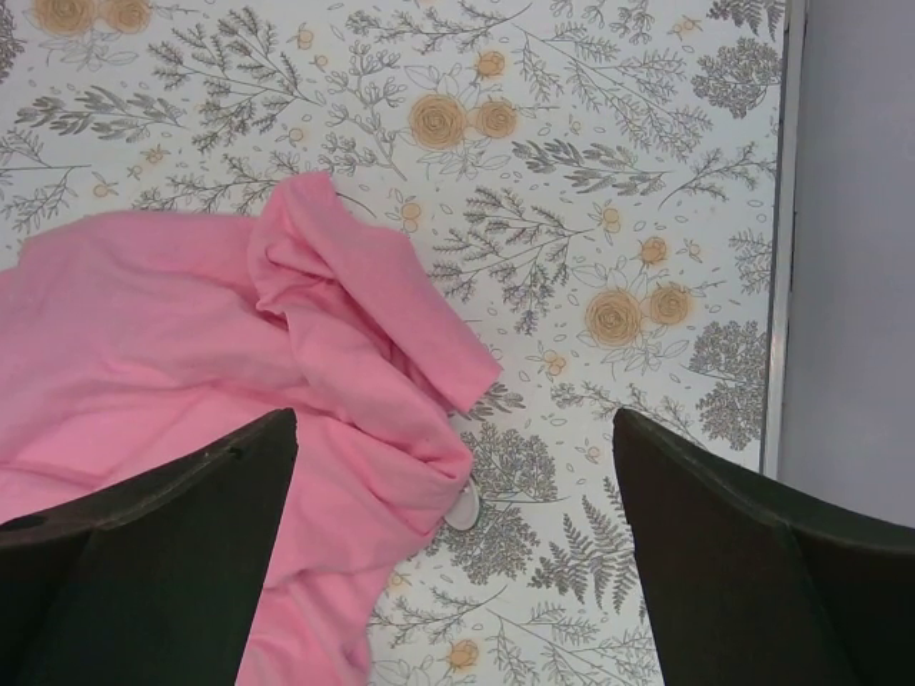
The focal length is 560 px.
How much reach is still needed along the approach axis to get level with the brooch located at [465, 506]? about 7.8 cm
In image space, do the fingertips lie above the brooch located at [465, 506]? yes
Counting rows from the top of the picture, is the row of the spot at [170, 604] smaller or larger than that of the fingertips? larger
